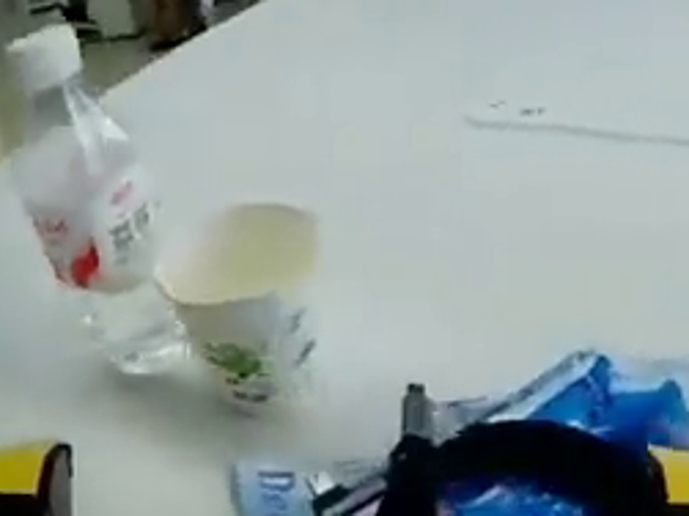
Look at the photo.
Between the paper cup and the image centre, which has the smaller pixel x-coordinate, the object or the centre?
the object
If this image were rotated 180 degrees, on which side of the cap @ (48,56) would the paper cup be, right or left?
left
If this photo were flipped upside down, would the cap @ (48,56) appear below the paper cup?
yes
